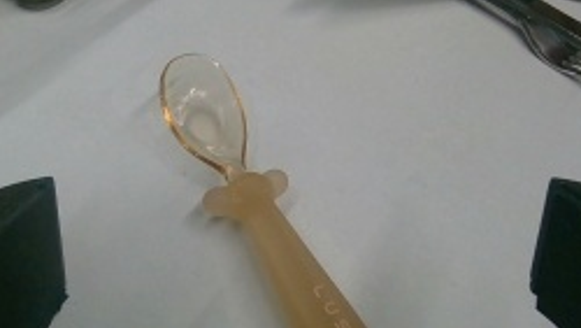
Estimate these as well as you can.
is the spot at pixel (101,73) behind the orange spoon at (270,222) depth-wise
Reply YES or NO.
YES.
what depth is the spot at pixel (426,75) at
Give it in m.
About 0.216 metres.
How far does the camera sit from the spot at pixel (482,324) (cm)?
14.8 centimetres from the camera.
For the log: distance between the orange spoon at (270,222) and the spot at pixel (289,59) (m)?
About 0.087 metres.
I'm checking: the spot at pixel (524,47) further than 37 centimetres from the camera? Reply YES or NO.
NO.
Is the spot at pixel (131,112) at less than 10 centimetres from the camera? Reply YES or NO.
NO.
